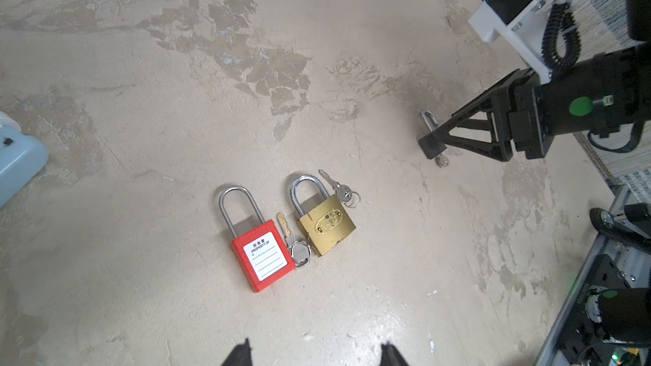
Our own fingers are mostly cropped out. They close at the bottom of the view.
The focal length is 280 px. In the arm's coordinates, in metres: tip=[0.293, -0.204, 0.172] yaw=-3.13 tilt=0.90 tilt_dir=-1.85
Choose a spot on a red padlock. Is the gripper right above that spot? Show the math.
Red padlock: at (259, 247)
Going straight down, the gripper lands at: (245, 338)
Gap right in the image ≈ 0.003 m
Gap up in the image ≈ 0.066 m
Image right, in the arm's axes = (cos(yaw), sin(yaw)) = (cos(-3.13), sin(-3.13)) = (-1.000, -0.012)
Image up, in the arm's axes = (-sin(yaw), cos(yaw)) = (0.012, -1.000)
Move = gap right × image right + gap up × image up = 0.003 × (-1.000, -0.012) + 0.066 × (0.012, -1.000) = (-0.002, -0.066) m
Goal = tip + move = (0.293, -0.204) + (-0.002, -0.066) = (0.291, -0.270) m
Distance to move = √((-0.002)² + (-0.066)²) = 0.066 m
Lined up (within 0.02 m)? 0.066 ≥ 0.02, so no
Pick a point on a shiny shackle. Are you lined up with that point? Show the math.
Shiny shackle: at (237, 187)
Going straight down, the gripper lands at: (245, 338)
Gap right in the image ≈ -0.019 m
Gap up in the image ≈ 0.119 m
Image right, in the arm's axes = (cos(yaw), sin(yaw)) = (cos(-3.13), sin(-3.13)) = (-1.000, -0.012)
Image up, in the arm's axes = (-sin(yaw), cos(yaw)) = (0.012, -1.000)
Move = gap right × image right + gap up × image up = -0.019 × (-1.000, -0.012) + 0.119 × (0.012, -1.000) = (0.020, -0.119) m
Goal = tip + move = (0.293, -0.204) + (0.020, -0.119) = (0.313, -0.323) m
Distance to move = √(0.020² + (-0.119)²) = 0.121 m
Lined up (within 0.02 m)? 0.121 ≥ 0.02, so no
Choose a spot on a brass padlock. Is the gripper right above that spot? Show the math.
Brass padlock: at (327, 222)
Going straight down, the gripper lands at: (245, 338)
Gap right in the image ≈ 0.066 m
Gap up in the image ≈ 0.093 m
Image right, in the arm's axes = (cos(yaw), sin(yaw)) = (cos(-3.13), sin(-3.13)) = (-1.000, -0.012)
Image up, in the arm's axes = (-sin(yaw), cos(yaw)) = (0.012, -1.000)
Move = gap right × image right + gap up × image up = 0.066 × (-1.000, -0.012) + 0.093 × (0.012, -1.000) = (-0.065, -0.094) m
Goal = tip + move = (0.293, -0.204) + (-0.065, -0.094) = (0.228, -0.298) m
Distance to move = √((-0.065)² + (-0.094)²) = 0.114 m
Lined up (within 0.02 m)? 0.114 ≥ 0.02, so no
